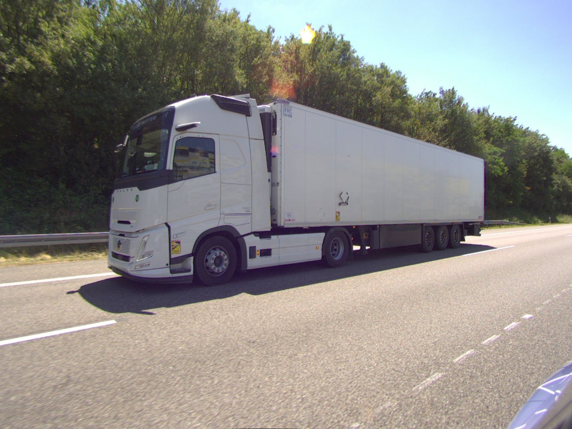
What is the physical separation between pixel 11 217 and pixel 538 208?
76.0 metres

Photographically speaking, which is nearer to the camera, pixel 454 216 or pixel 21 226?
pixel 21 226

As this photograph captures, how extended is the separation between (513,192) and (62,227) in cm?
5869

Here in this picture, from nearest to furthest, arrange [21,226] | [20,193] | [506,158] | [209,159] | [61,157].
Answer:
[209,159] < [21,226] < [20,193] < [61,157] < [506,158]

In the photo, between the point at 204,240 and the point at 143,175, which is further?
the point at 143,175

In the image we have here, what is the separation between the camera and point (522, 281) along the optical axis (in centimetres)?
784

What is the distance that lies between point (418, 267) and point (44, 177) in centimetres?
1587

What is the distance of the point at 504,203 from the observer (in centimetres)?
5103

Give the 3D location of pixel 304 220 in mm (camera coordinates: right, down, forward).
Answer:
(419, 140, 8609)

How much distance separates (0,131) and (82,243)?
327 inches

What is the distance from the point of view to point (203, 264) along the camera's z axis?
22.8 ft

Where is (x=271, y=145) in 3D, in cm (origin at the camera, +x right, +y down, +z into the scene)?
(-33, -151, 804)

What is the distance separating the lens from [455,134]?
148 ft

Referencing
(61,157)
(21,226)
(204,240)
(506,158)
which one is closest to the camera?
(204,240)

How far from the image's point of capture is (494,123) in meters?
54.4

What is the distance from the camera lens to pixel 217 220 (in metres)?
7.03

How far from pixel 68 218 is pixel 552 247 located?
19717 millimetres

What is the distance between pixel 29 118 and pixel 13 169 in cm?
241

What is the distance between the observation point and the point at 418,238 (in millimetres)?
12786

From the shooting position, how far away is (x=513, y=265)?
10122 millimetres

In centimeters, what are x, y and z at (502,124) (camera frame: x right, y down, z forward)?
(3278, -1312, 5583)

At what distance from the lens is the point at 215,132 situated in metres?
7.05

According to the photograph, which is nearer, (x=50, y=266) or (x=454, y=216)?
(x=50, y=266)
